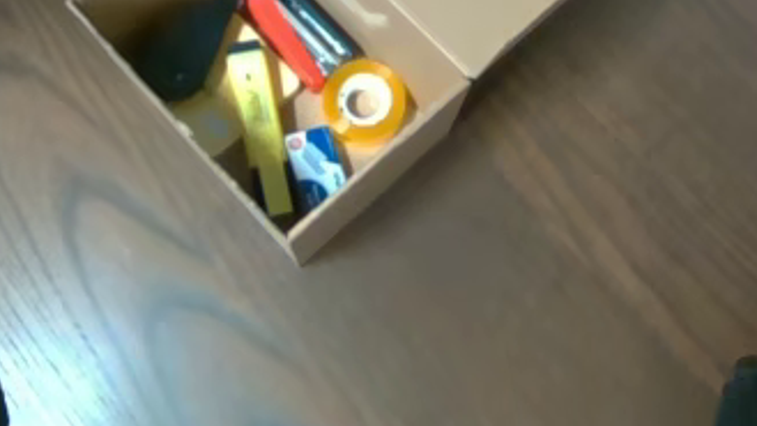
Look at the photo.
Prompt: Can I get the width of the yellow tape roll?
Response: About 2 inches.

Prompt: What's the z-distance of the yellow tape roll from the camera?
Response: About 20 inches.

